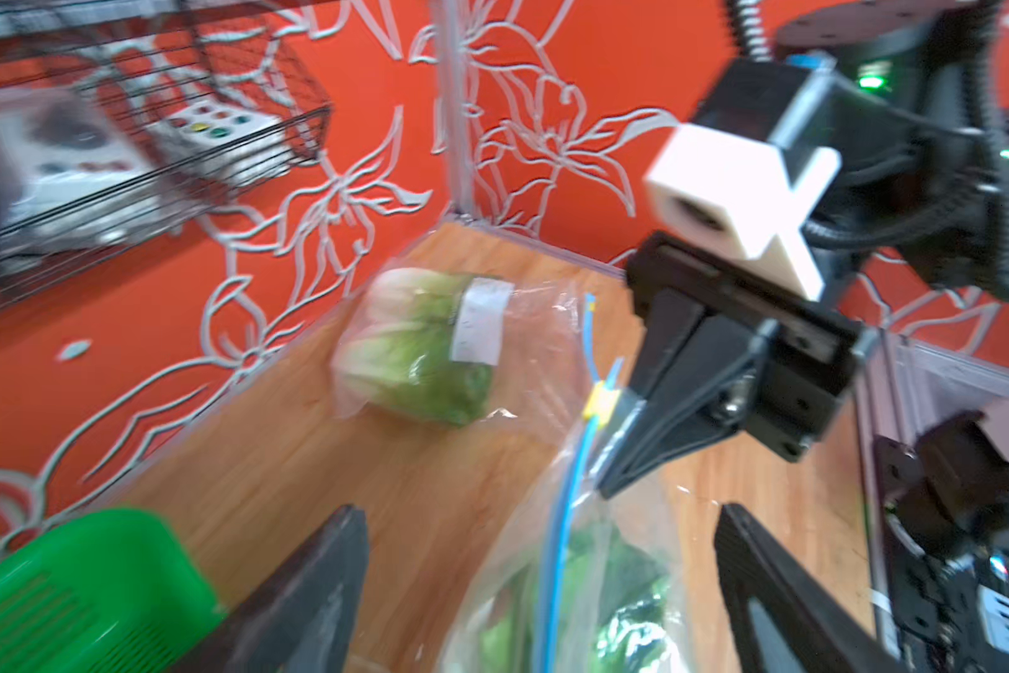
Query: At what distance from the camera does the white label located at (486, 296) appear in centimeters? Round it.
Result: 52 cm
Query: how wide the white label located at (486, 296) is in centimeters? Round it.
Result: 5 cm
